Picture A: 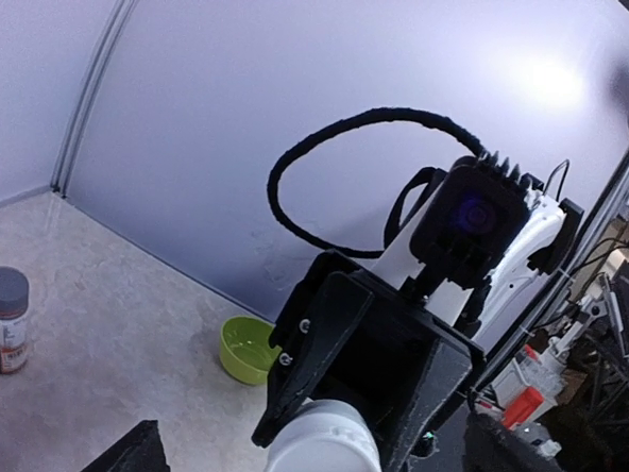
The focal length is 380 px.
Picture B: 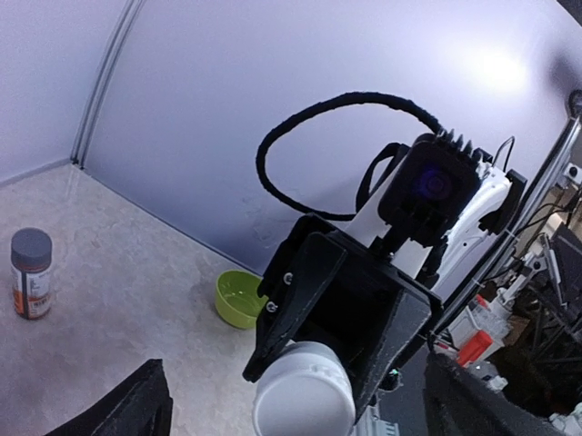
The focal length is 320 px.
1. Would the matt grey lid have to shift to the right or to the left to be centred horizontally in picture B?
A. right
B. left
A.
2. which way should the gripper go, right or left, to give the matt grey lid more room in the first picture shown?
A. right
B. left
A.
